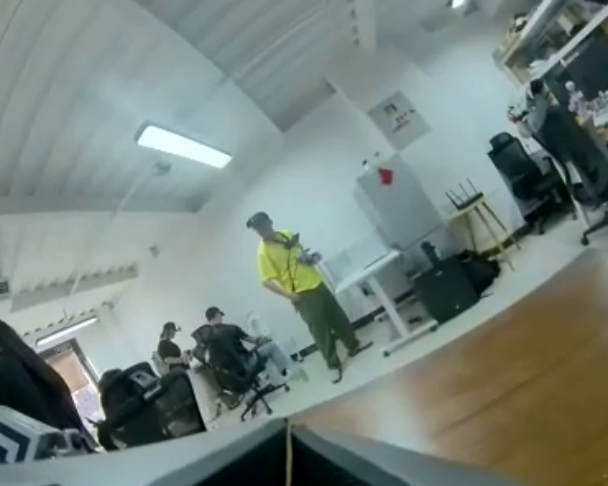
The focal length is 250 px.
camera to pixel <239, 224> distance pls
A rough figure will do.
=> 347 centimeters
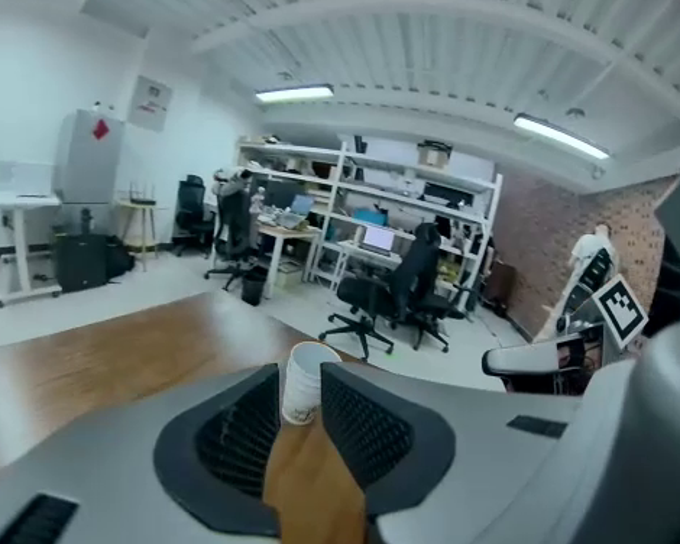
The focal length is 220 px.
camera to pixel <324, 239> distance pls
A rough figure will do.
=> 317 centimeters
